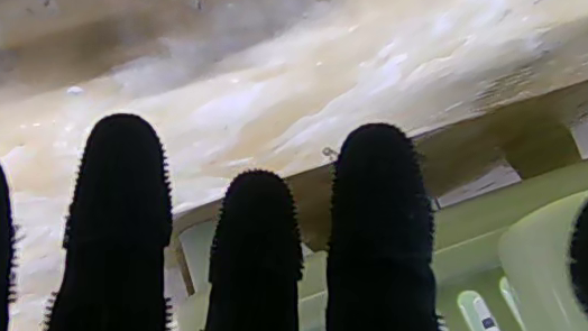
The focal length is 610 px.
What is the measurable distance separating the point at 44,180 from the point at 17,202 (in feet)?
0.054

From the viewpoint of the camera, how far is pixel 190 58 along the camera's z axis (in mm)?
155

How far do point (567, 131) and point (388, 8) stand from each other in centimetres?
26.3

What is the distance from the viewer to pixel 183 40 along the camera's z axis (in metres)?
0.146

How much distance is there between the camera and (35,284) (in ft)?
0.942

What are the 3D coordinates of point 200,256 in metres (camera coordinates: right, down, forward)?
(-0.045, 0.043, 0.288)

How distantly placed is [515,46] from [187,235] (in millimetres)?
164

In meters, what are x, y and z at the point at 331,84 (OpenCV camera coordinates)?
(0.012, -0.026, 0.201)

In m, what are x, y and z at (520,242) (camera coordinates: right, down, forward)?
(0.086, 0.030, 0.244)

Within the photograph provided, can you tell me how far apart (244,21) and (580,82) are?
0.693 ft

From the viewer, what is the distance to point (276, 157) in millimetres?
246

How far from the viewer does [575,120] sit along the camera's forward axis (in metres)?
0.372

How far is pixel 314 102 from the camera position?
0.209 metres

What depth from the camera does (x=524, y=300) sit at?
0.241 metres

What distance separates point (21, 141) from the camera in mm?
161

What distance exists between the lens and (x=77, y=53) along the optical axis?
135 millimetres
